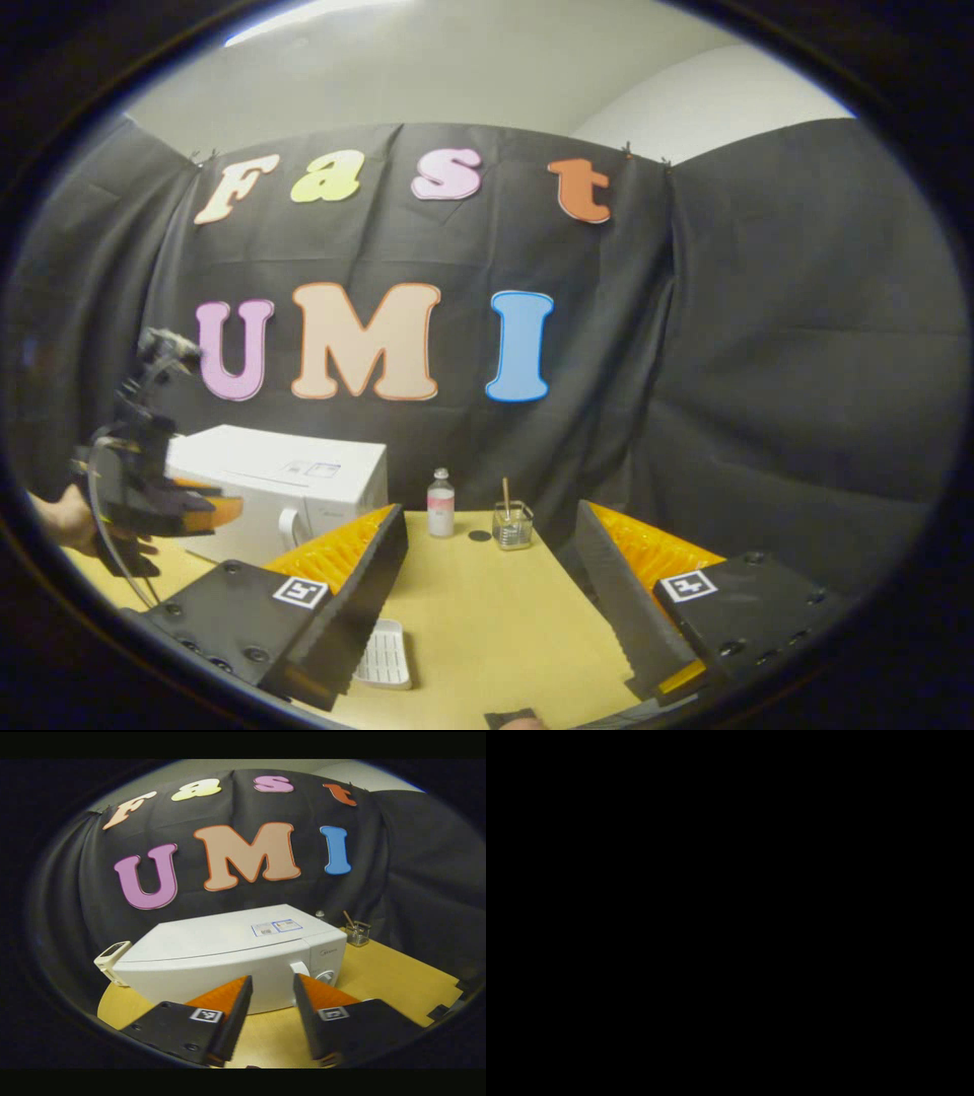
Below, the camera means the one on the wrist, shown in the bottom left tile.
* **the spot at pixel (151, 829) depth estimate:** 0.421 m.
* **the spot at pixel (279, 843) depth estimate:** 0.491 m.
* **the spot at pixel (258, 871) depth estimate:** 0.521 m.
